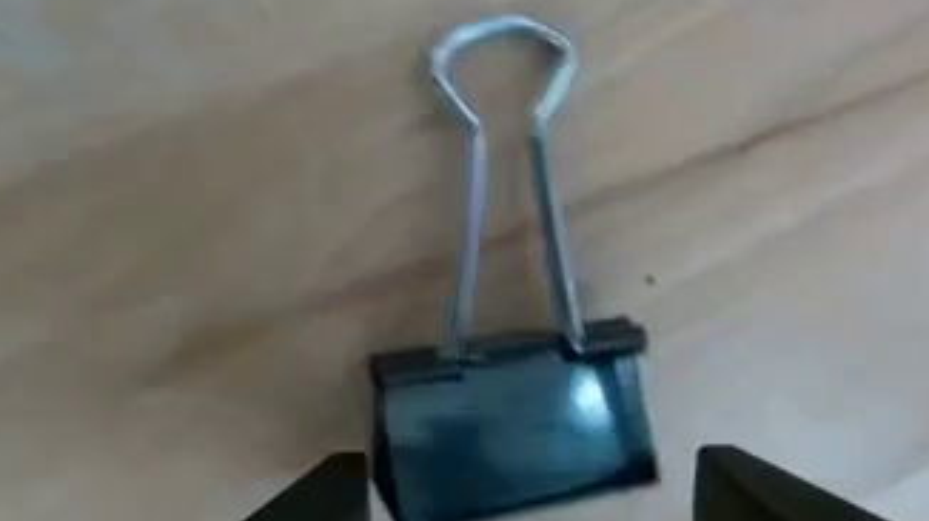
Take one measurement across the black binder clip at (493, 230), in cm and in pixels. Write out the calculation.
True span ≈ 5.6 cm
Edge pixels: (475, 23), (518, 511)
Span in pixels = √((518 - 475)² + (511 - 23)²) = 490 px
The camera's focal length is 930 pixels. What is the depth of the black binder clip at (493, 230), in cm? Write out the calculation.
Depth = focal length · true span / span in pixels = 930 · 5.6 / 490 = 10.6 cm
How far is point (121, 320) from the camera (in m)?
0.094
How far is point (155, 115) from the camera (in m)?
0.087
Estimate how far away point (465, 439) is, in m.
0.107
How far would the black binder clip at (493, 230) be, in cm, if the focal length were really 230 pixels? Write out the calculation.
Depth = focal length · true span / span in pixels = 230 · 5.6 / 490 = 2.6 cm
